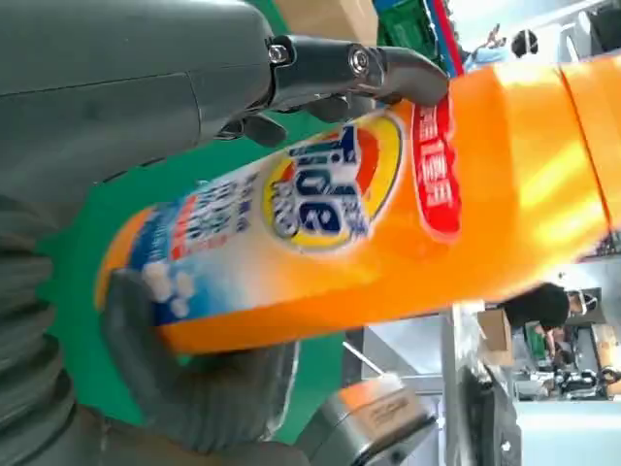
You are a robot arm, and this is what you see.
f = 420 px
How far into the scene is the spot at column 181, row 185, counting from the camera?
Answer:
Approx. 45.1 centimeters.
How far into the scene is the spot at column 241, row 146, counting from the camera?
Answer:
Approx. 55.9 centimeters.
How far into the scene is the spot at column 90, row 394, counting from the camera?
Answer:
Approx. 31.4 centimeters.
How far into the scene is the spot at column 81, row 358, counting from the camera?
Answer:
Approx. 31.6 centimeters.
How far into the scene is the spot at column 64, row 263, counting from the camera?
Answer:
Approx. 32.6 centimeters.
